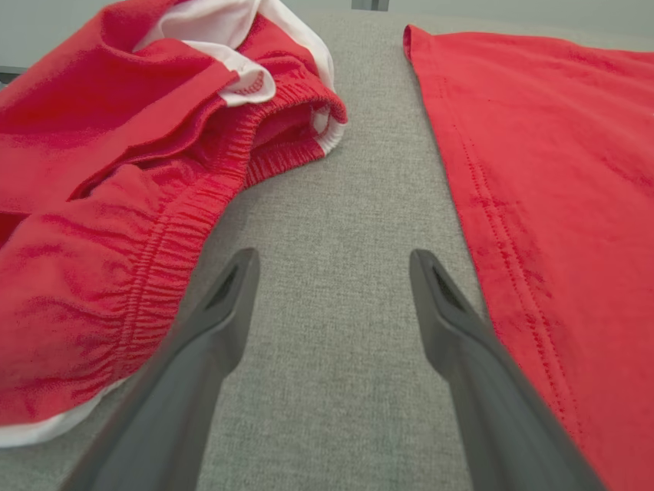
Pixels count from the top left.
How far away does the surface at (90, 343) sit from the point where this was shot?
11.0 centimeters
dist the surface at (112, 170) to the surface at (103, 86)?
5.0 centimeters
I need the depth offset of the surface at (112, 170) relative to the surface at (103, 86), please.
-2.2 centimeters
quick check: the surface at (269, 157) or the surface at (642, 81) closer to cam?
the surface at (269, 157)
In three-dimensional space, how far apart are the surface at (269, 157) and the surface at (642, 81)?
24.9 centimeters
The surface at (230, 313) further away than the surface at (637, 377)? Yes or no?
no
